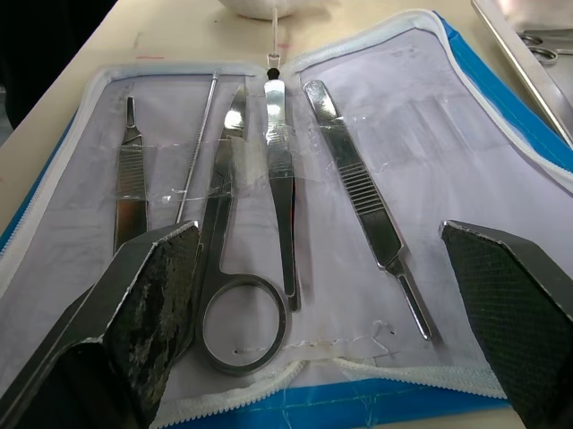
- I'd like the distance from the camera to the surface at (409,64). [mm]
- About 147 millimeters.
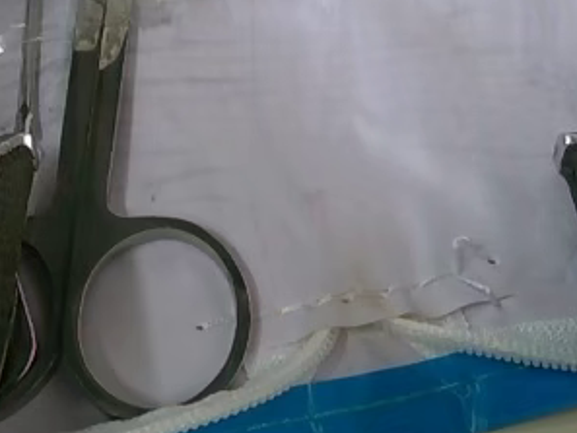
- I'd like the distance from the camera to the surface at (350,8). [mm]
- About 121 millimeters.
